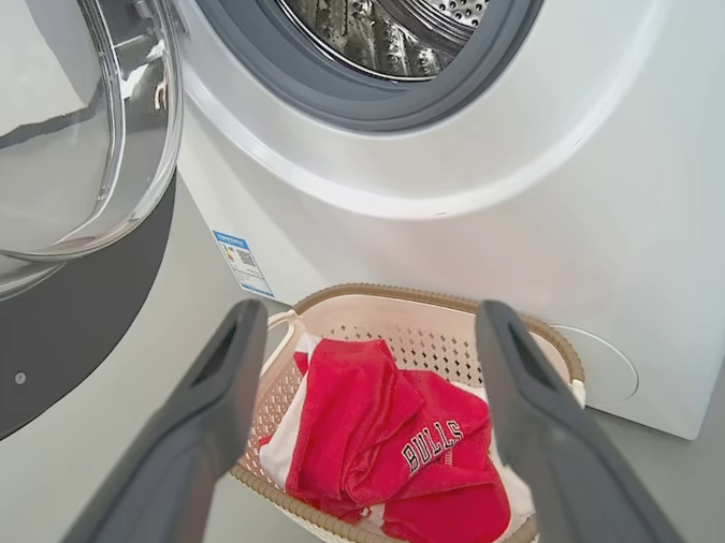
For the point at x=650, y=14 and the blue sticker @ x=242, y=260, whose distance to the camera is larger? The blue sticker @ x=242, y=260.
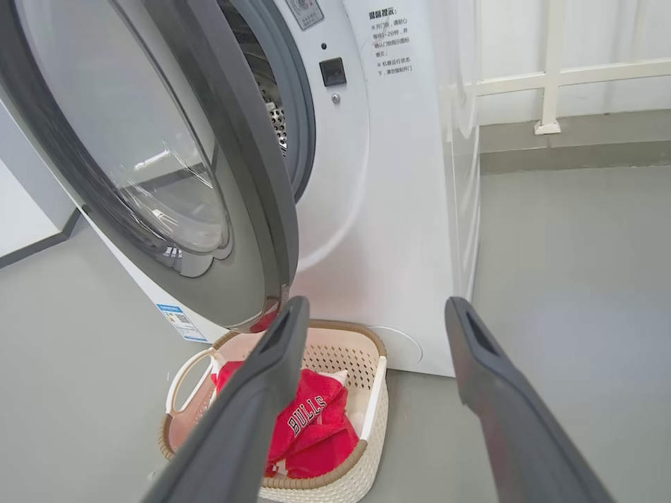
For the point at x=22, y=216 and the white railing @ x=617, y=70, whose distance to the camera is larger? The point at x=22, y=216.
